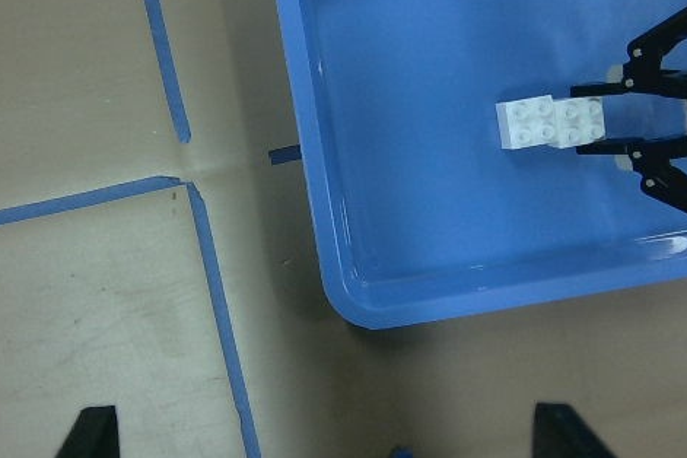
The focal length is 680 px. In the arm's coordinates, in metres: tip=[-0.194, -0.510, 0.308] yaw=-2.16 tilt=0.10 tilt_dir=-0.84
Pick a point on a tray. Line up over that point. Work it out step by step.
Tray: at (420, 226)
Spot straight below the gripper: (287, 243)
Offset right in the image ≈ 0.094 m
Offset up in the image ≈ 0.010 m
Image right, in the arm's axes = (cos(yaw), sin(yaw)) = (cos(-2.16), sin(-2.16)) = (-0.556, -0.831)
Image up, in the arm's axes = (-sin(yaw), cos(yaw)) = (0.831, -0.556)
Move = offset right × image right + offset up × image up = 0.094 × (-0.556, -0.831) + 0.010 × (0.831, -0.556) = (-0.044, -0.084) m
Target = tip + move = (-0.194, -0.510) + (-0.044, -0.084) = (-0.238, -0.594) m
Distance to move = √((-0.044)² + (-0.084)²) = 0.095 m
Already lined up (within 0.02 m)? 0.095 ≥ 0.02, so no
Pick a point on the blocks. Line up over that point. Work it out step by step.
Blocks: at (549, 121)
Spot straight below the gripper: (287, 243)
Offset right in the image ≈ 0.175 m
Offset up in the image ≈ 0.081 m
Image right, in the arm's axes = (cos(yaw), sin(yaw)) = (cos(-2.16), sin(-2.16)) = (-0.556, -0.831)
Image up, in the arm's axes = (-sin(yaw), cos(yaw)) = (0.831, -0.556)
Move = offset right × image right + offset up × image up = 0.175 × (-0.556, -0.831) + 0.081 × (0.831, -0.556) = (-0.030, -0.190) m
Target = tip + move = (-0.194, -0.510) + (-0.030, -0.190) = (-0.224, -0.700) m
Distance to move = √((-0.030)² + (-0.190)²) = 0.192 m
Already lined up (within 0.02 m)? 0.192 ≥ 0.02, so no
